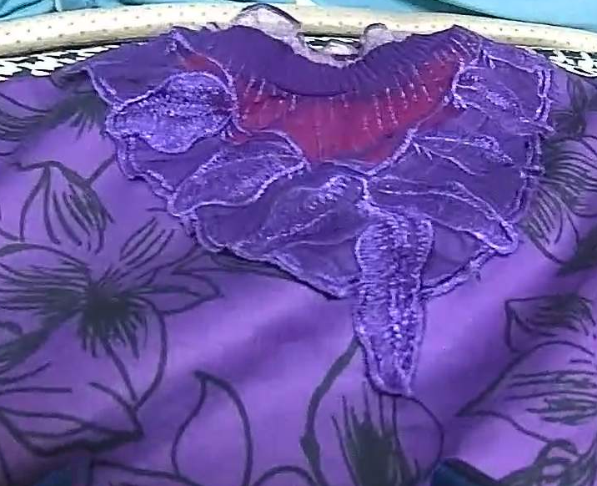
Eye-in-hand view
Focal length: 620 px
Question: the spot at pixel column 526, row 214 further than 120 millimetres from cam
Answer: yes

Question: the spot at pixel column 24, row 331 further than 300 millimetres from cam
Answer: no

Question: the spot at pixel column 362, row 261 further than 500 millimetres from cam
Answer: no

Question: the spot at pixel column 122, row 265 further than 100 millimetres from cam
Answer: yes

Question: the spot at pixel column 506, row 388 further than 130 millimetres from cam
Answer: yes

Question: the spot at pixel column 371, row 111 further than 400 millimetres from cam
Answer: no

